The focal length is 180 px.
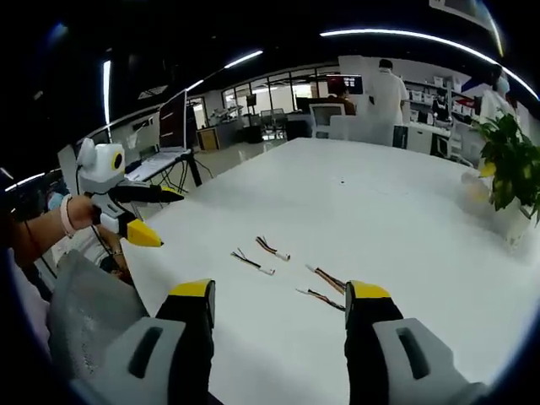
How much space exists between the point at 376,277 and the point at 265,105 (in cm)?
650.5

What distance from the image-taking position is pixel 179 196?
30.0 cm

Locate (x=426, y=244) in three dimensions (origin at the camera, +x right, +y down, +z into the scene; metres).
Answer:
(0.308, 0.080, 0.263)

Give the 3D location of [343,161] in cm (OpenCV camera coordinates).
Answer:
(28.2, -18.4, 69.4)

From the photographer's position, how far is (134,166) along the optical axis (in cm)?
63.2

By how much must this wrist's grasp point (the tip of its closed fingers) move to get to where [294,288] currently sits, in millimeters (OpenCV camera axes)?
(17, 74, 127)

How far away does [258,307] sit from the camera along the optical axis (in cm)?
23.3

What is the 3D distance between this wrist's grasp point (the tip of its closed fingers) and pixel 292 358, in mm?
139

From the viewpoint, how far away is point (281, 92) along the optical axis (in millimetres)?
5395

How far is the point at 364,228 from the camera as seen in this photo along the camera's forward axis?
0.343 metres

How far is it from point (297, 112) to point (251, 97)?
1434mm

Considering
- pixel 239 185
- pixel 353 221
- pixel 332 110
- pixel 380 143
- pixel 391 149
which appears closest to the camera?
pixel 353 221

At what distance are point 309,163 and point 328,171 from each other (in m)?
0.124

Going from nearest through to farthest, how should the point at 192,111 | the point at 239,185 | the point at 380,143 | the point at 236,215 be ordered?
the point at 236,215 → the point at 239,185 → the point at 380,143 → the point at 192,111

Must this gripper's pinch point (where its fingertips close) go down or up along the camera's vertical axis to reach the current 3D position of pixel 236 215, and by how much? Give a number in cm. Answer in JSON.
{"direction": "up", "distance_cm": 2.9}

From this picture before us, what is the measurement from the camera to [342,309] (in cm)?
20.9

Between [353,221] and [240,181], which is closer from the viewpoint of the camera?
[353,221]

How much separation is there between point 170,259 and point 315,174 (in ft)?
1.711

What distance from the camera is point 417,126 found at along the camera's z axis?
1827mm

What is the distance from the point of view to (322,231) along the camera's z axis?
0.358 m

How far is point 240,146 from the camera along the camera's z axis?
4912mm

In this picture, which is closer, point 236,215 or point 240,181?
point 236,215

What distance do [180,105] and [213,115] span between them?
215.90 inches

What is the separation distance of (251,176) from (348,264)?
0.496 metres

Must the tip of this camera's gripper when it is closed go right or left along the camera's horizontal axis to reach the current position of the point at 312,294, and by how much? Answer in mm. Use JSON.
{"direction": "right", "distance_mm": 43}

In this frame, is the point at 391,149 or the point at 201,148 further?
the point at 201,148

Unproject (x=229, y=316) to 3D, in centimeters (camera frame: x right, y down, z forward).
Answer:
(-6.9, 16.6, 22.2)
